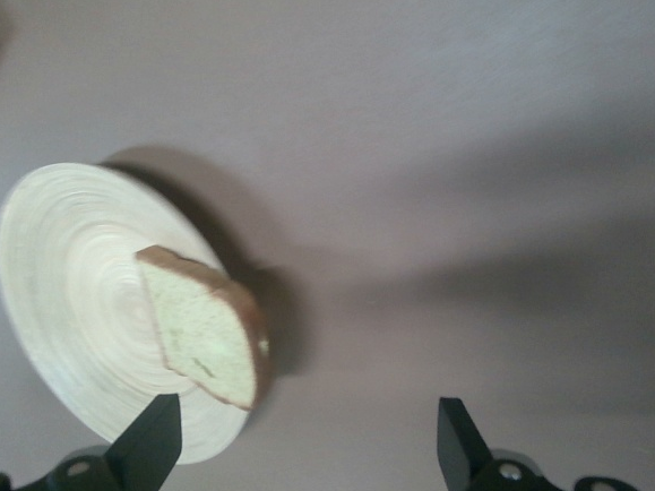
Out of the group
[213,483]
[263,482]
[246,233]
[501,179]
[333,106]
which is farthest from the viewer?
[213,483]

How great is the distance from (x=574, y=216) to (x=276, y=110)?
208mm

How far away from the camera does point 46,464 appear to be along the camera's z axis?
64.4 centimetres

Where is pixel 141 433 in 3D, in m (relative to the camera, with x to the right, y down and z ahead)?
(-0.052, 0.053, 0.124)

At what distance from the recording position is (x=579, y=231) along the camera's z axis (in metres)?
0.252

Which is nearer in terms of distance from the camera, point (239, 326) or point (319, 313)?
point (239, 326)

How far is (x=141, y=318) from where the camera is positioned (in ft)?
1.415

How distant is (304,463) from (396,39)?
368mm

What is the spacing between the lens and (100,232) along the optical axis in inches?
16.18

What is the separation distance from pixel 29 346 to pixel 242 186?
1.060 feet

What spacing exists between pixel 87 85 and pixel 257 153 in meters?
0.179

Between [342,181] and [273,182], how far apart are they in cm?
5.7

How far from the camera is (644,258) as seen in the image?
0.793 ft

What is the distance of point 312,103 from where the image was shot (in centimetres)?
30.1

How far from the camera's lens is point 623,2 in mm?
213

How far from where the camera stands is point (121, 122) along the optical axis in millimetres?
382

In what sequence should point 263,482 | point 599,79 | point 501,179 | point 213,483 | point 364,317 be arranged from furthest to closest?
point 213,483
point 263,482
point 364,317
point 501,179
point 599,79

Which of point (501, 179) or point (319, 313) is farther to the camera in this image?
point (319, 313)

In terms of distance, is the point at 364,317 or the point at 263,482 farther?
the point at 263,482

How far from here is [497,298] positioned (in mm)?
285

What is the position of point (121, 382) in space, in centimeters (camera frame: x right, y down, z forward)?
(-21.6, 14.5, 46.4)

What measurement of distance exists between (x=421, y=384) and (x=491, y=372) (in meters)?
0.054

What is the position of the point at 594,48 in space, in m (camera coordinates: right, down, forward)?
(0.140, -0.104, 0.224)
